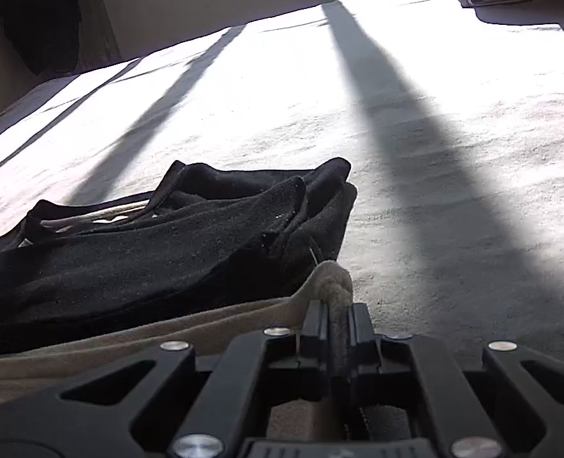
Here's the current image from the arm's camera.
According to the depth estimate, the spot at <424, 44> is fifty-six centimetres from the camera.
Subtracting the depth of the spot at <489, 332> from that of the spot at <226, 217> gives eleven centimetres.
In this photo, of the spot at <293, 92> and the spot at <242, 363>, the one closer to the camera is the spot at <242, 363>.
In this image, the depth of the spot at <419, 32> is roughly sixty-three centimetres.
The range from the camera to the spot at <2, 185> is fifty-nine centimetres.
